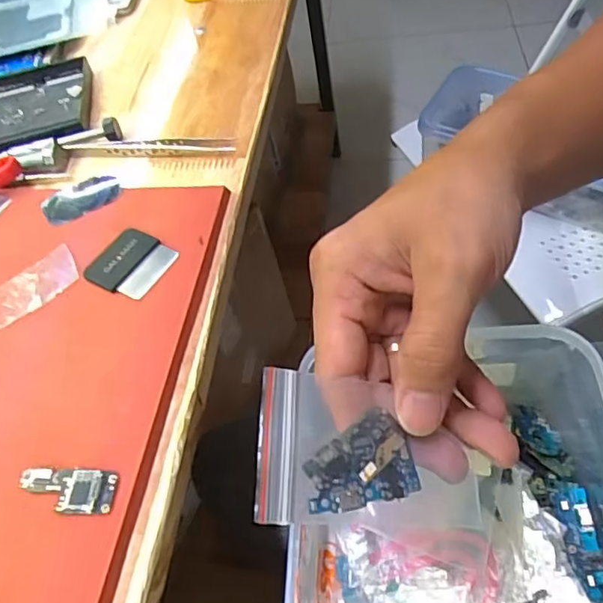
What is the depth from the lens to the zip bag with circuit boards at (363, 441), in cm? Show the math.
Opposite edges: (256, 467), (487, 468)
True size across the line of sight ≈ 8.3 cm
Size in the image = sqrt((487 - 256)^2 + (468 - 467)^2) = 231 px
Focal length ≈ 550 px
Depth = focal length * true size / size in the image = 550 * 8.3 / 231 = 19.8 cm
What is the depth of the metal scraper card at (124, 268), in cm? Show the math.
Opposite edges: (155, 237), (107, 291)
True size across the line of sight ≈ 4.0 cm
Size in the image = sqrt((155 - 107)^2 + (291 - 237)^2) = 72 px
Depth = focal length * true size / size in the image = 550 * 4.0 / 72 = 30.6 cm
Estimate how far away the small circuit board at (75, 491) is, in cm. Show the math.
Opposite edges: (19, 487), (117, 490)
True size across the line of sight ≈ 4.0 cm
Size in the image = sqrt((117 - 19)^2 + (490 - 487)^2) = 98 px
Depth = focal length * true size / size in the image = 550 * 4.0 / 98 = 22.4 cm
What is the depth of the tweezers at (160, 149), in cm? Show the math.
Opposite edges: (64, 147), (236, 147)
True size across the line of sight ≈ 11.7 cm
Size in the image = 236 - 64 = 172 px
Depth = focal length * true size / size in the image = 550 * 11.7 / 172 = 37.4 cm
